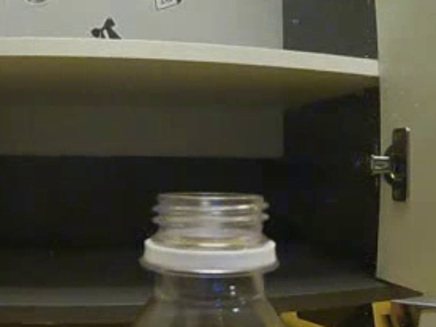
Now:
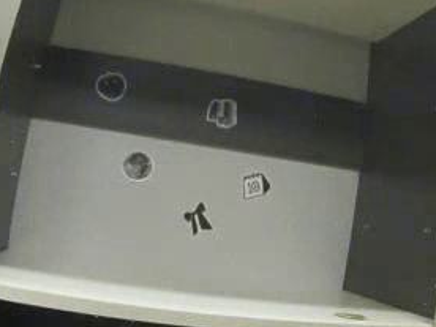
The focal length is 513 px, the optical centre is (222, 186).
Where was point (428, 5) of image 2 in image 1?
out of view
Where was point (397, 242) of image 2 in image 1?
[326, 25]
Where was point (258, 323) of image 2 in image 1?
[150, 55]
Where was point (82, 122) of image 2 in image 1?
out of view
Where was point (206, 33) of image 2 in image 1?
out of view
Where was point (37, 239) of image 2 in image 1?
out of view
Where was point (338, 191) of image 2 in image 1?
out of view
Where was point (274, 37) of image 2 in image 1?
out of view
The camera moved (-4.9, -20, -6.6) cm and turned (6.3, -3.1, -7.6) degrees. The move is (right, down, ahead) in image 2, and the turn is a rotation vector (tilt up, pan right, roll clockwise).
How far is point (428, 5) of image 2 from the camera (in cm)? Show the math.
In image 1: out of view, so can't triangulate
Estimated depth ≈ 57.6 cm
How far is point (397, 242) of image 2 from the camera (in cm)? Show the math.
In image 1: (326, 25)
Lens distortion: too large to triangulate
Estimated depth ≈ 59.0 cm
